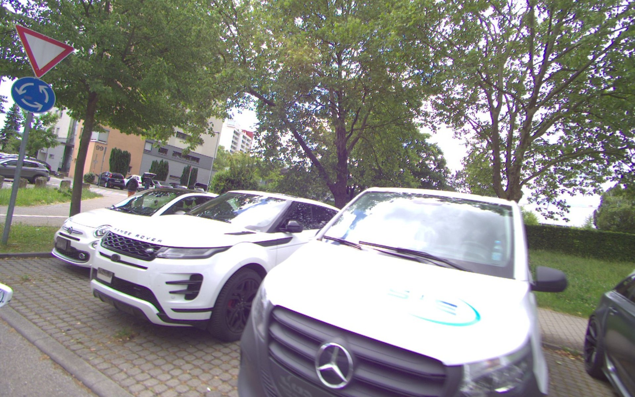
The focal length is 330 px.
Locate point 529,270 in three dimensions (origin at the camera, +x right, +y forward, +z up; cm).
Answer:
(143, 222, -41)

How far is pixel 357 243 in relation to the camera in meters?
2.58

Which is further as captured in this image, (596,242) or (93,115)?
(596,242)

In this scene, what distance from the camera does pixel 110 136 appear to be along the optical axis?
3970 cm

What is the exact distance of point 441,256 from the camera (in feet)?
7.40

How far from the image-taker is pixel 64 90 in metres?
7.68

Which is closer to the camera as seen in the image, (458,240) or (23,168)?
(458,240)

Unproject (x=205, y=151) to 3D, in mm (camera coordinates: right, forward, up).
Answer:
(-17350, 49799, 8280)

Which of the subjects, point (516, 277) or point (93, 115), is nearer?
point (516, 277)

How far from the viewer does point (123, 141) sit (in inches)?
1611

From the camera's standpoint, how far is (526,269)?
221cm

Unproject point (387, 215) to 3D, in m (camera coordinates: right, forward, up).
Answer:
(0.84, 4.02, -0.10)

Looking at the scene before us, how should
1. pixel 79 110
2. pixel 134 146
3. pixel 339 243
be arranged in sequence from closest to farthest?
pixel 339 243 → pixel 79 110 → pixel 134 146

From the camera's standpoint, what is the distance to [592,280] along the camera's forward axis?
31.0 ft

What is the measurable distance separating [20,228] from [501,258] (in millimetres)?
9262

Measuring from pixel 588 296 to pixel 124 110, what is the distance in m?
12.3

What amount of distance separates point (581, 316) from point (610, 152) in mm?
10245

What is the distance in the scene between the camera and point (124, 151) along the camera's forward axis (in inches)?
1429

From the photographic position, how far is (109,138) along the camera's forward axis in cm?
3972

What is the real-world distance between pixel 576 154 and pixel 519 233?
15.1m

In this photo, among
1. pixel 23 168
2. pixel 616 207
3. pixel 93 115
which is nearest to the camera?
pixel 93 115

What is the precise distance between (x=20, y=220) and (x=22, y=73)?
422 centimetres

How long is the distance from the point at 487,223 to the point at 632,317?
155 centimetres
